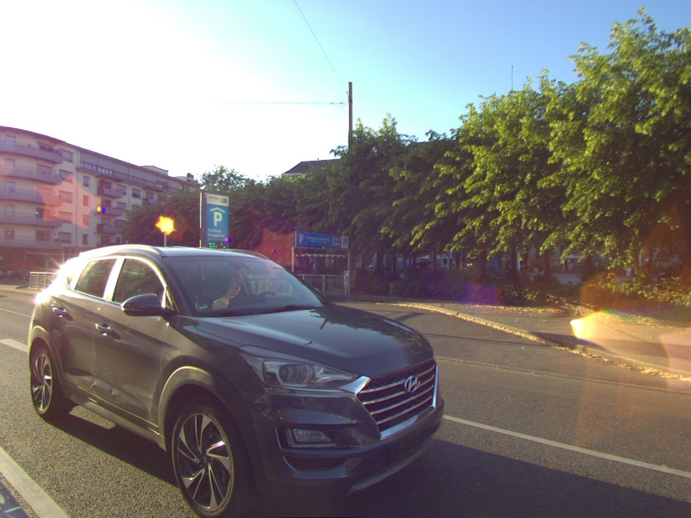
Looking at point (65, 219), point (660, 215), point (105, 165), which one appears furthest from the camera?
point (105, 165)

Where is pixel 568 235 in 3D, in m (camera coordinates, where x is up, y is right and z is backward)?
(0.67, 6.59, -13.20)

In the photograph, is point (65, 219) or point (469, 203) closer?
point (469, 203)

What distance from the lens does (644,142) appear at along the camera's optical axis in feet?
36.9

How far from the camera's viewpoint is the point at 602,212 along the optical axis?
43.6 feet

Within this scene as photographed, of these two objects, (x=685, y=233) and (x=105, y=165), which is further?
(x=105, y=165)

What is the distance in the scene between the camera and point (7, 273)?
48807 millimetres

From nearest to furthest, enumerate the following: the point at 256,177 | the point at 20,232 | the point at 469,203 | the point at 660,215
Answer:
the point at 660,215
the point at 469,203
the point at 256,177
the point at 20,232

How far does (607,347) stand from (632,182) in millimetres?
5274

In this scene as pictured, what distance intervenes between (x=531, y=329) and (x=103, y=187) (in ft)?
224

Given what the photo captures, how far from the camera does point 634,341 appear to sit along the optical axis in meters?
8.97

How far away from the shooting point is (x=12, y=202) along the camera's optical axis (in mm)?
51128

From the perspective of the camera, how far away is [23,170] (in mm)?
52130

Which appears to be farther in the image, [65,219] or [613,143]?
[65,219]

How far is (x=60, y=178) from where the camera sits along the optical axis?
55.8m

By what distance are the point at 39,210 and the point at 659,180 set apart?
211 ft

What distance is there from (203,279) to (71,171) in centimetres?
6724

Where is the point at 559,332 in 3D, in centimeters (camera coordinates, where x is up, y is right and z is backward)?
(-159, 473, -989)

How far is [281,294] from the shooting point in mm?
4223

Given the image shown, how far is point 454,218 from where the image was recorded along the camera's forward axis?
56.9ft

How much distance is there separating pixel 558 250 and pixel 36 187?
61701 mm

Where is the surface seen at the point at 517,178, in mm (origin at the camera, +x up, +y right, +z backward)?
(2604, 5676, -14701)

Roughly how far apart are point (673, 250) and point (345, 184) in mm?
12702
